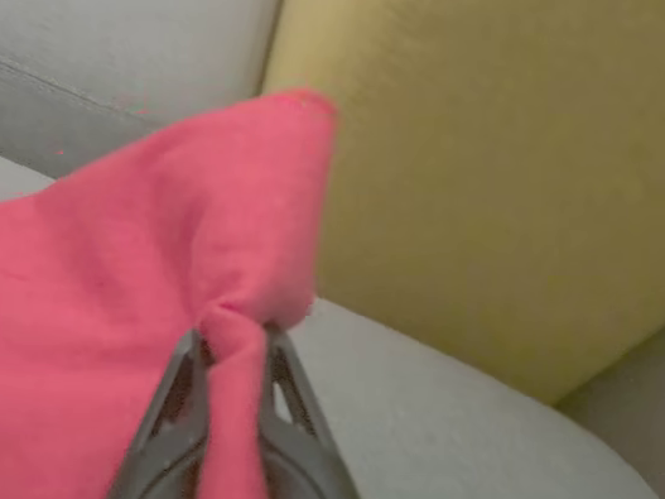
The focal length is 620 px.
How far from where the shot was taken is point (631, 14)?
330 millimetres

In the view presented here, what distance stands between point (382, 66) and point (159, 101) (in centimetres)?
18.0

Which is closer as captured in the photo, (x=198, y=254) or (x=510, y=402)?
(x=198, y=254)

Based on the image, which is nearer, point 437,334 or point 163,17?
point 437,334

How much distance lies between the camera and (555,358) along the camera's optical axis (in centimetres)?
48.3

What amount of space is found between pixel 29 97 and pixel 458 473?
0.35m

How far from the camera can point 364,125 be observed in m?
0.38

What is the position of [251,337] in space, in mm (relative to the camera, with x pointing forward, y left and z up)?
(92, 12, -13)

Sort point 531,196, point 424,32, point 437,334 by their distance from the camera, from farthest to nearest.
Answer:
1. point 437,334
2. point 531,196
3. point 424,32

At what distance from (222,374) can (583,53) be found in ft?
1.02

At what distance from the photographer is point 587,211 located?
0.40m

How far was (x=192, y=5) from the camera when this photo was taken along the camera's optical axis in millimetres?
562

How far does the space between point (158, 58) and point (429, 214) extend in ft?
0.79

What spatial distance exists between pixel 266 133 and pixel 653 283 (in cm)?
38.2

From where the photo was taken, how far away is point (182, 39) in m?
0.51

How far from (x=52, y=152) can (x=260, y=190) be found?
359mm

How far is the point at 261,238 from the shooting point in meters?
0.11

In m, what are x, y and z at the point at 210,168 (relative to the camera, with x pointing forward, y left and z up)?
(0.117, 0.023, 0.015)

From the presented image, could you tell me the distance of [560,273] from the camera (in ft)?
1.40

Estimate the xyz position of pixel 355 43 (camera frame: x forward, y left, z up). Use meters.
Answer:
(0.376, -0.012, 0.118)

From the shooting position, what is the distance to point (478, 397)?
1.152ft

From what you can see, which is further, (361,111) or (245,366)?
(361,111)

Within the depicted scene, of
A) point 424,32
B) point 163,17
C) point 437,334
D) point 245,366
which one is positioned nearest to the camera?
point 245,366
